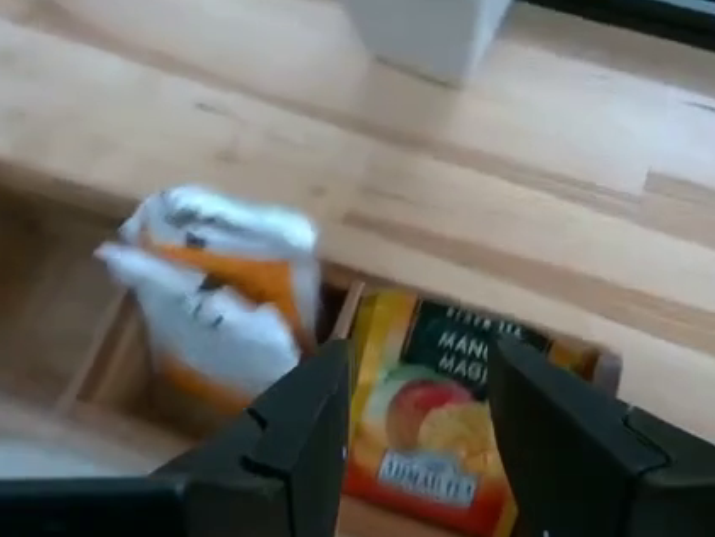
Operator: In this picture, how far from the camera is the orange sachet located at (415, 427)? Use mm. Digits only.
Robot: 172
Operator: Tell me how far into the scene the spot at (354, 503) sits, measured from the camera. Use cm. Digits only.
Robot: 16.7
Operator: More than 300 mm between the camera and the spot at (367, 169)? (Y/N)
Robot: N
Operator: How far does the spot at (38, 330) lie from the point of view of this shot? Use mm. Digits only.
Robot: 232
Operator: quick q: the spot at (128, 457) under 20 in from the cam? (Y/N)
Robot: Y
